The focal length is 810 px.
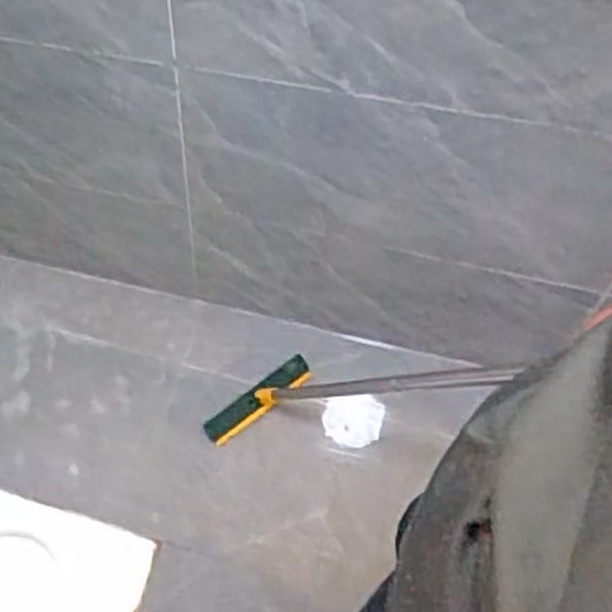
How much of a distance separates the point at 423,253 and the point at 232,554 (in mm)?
560

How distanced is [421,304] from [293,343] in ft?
0.908

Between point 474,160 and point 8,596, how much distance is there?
994mm

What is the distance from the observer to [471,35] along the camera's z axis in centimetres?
88.6

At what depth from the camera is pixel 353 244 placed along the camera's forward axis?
1.282 metres

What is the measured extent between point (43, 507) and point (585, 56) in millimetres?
1037

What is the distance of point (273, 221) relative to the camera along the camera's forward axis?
4.226ft

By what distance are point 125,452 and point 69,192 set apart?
1.514 ft

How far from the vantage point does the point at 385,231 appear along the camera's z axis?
4.072 feet

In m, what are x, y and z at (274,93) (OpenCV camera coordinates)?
(-0.043, -0.269, 1.021)

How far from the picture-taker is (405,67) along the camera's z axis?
0.943 m

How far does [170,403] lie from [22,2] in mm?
741

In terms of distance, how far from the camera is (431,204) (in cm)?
117.3

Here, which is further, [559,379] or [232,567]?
[232,567]

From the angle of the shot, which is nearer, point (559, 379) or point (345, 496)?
point (559, 379)

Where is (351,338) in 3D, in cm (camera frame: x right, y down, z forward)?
(7.2, 5.6, 150.2)

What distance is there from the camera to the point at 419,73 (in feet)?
3.104

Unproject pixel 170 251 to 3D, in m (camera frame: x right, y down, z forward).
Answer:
(-0.244, -0.099, 1.430)

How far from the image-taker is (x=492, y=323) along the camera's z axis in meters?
1.380

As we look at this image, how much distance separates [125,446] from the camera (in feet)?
4.597
